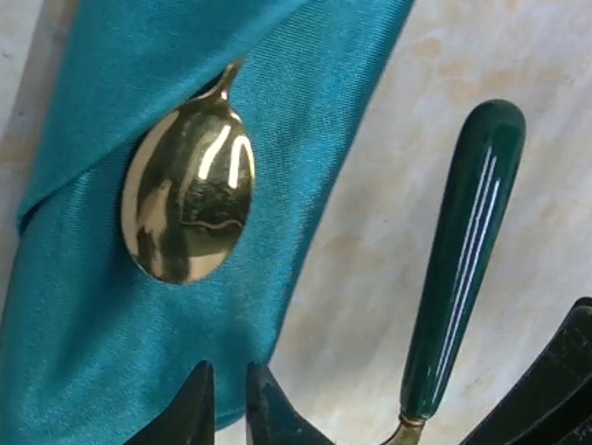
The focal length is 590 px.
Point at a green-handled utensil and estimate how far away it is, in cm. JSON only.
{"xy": [488, 147], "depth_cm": 12.9}
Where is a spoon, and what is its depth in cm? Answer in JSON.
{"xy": [186, 192], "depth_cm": 14.6}
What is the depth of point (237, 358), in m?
0.194
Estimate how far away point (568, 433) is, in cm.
18.9
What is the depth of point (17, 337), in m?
0.138
